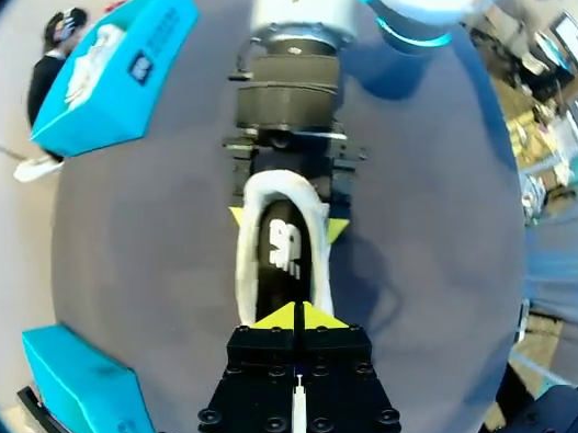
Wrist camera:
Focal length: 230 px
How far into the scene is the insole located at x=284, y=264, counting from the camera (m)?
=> Roughly 0.227 m from the viewpoint.
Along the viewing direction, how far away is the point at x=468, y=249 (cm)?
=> 24.1 cm from the camera.
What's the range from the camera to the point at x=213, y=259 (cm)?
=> I'd say 28.0 cm.
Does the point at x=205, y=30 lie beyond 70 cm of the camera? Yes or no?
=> No
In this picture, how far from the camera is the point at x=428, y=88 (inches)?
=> Approximately 11.0 in.
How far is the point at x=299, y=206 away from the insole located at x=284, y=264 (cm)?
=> Somewhere around 7.7 cm.
